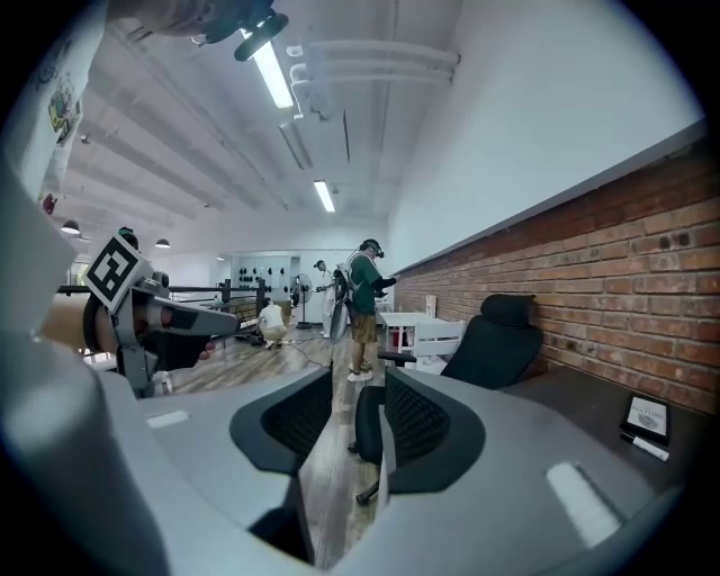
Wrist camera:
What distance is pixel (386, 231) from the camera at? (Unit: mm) 4519 mm
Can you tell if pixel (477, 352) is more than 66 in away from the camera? No
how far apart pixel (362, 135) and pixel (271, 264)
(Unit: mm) 3958 mm
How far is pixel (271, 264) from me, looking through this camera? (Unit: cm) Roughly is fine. 454 cm
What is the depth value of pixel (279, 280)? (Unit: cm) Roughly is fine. 457 cm
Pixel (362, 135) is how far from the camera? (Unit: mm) 1917 mm
